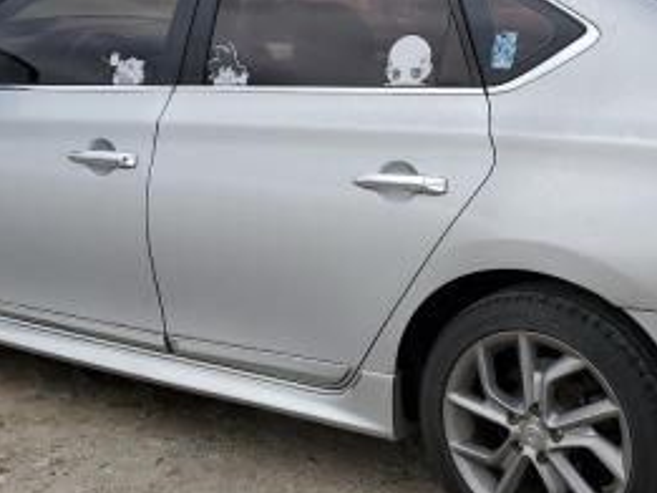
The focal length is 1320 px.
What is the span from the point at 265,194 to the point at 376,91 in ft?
1.34

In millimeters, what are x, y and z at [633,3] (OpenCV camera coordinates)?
(724, -578, 3102)

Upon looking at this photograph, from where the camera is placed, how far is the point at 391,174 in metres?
3.27

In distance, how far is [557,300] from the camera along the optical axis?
3048 millimetres

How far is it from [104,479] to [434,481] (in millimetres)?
958

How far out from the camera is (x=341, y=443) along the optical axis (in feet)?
13.5

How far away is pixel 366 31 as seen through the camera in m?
3.47

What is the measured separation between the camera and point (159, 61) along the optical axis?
151 inches

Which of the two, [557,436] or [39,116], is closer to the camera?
[557,436]

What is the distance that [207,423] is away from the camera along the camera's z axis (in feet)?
14.0

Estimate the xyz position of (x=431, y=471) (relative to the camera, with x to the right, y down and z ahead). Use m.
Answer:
(0.30, 0.64, 3.78)

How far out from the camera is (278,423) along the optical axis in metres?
4.25

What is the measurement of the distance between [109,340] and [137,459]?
364 mm

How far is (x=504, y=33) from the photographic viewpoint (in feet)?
10.6

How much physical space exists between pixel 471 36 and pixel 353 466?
4.52 feet

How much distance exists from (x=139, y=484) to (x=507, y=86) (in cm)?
160

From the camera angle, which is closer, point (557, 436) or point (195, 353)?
point (557, 436)

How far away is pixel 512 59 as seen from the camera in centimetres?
319

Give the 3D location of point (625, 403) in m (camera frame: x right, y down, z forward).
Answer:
(0.68, 0.36, 2.99)

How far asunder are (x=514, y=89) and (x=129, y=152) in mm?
1207
